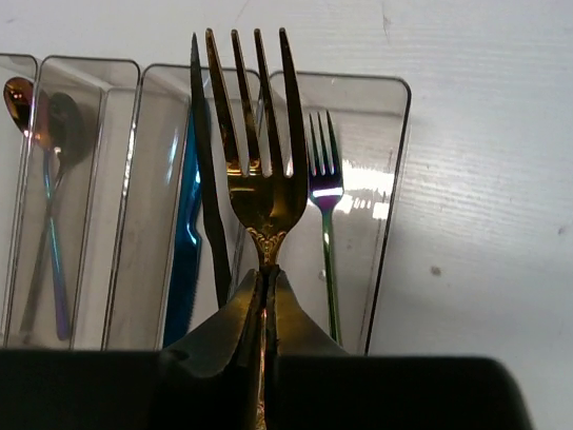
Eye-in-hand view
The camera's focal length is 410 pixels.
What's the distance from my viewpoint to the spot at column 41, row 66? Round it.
27cm
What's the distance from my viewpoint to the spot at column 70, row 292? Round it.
33cm
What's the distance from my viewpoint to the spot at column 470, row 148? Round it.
25cm
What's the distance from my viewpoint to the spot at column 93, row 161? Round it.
33cm
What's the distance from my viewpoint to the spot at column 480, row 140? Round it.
25cm
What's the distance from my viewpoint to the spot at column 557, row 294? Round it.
24cm
